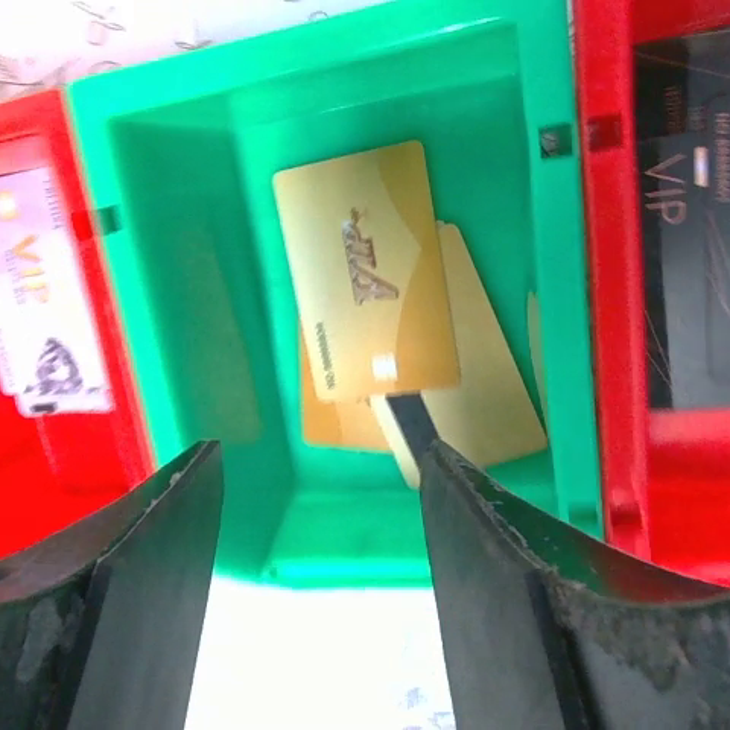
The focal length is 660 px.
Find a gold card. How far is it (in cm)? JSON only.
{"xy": [358, 227], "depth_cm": 22.9}
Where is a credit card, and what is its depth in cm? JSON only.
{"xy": [19, 250], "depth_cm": 25.7}
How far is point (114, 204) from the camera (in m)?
0.171
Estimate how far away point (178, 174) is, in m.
0.196
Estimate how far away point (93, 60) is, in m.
0.242
